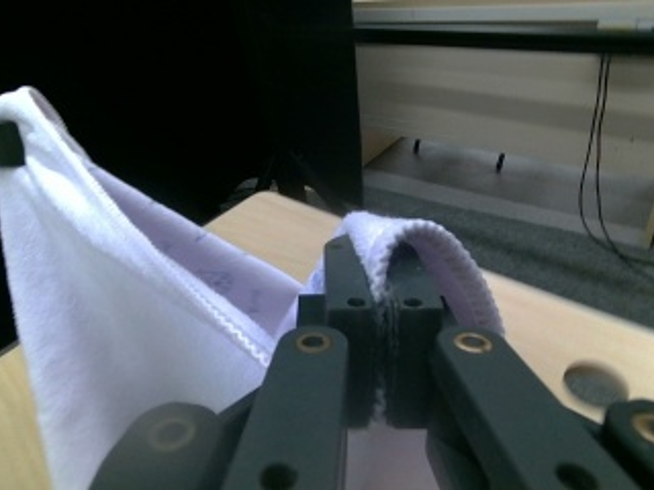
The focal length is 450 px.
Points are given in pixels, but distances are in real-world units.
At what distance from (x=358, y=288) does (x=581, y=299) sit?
4.533ft

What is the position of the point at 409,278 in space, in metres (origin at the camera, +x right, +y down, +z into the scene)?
(0.017, 0.007, 0.090)

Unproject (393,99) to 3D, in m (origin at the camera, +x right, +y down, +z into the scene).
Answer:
(0.250, -0.548, 1.662)

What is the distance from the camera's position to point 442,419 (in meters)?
0.076

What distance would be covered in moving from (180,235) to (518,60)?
1.376 metres

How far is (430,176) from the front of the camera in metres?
1.915

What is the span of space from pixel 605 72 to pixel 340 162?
76.7cm

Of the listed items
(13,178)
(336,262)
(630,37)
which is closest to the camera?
(336,262)

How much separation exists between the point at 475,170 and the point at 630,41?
1.091 m

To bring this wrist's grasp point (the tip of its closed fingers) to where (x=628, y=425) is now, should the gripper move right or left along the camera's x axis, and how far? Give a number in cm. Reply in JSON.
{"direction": "right", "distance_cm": 2.9}

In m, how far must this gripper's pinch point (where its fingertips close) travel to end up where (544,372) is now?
0.361

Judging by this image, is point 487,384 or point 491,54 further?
point 491,54

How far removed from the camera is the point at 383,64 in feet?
5.281

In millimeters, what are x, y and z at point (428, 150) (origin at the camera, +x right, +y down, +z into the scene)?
(480, -450, 2104)

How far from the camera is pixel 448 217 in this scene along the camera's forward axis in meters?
1.665

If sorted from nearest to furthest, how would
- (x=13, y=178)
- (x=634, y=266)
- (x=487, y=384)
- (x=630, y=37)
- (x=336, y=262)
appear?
(x=487, y=384), (x=336, y=262), (x=13, y=178), (x=630, y=37), (x=634, y=266)

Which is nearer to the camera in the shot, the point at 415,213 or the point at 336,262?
the point at 336,262

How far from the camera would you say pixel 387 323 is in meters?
0.085

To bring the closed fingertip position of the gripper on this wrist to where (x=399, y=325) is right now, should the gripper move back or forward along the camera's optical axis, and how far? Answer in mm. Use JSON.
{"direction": "back", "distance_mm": 33}

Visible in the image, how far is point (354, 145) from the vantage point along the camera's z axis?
53.88 inches

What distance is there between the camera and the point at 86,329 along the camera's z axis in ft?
0.662

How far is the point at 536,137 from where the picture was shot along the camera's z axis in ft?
4.640

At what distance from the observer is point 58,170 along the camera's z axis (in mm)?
219

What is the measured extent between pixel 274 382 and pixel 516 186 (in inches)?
73.27

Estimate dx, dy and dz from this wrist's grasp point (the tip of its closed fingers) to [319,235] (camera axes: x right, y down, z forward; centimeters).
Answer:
(-1.8, -1.9, 51.4)

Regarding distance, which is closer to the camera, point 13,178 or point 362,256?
point 362,256

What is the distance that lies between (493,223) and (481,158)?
492mm
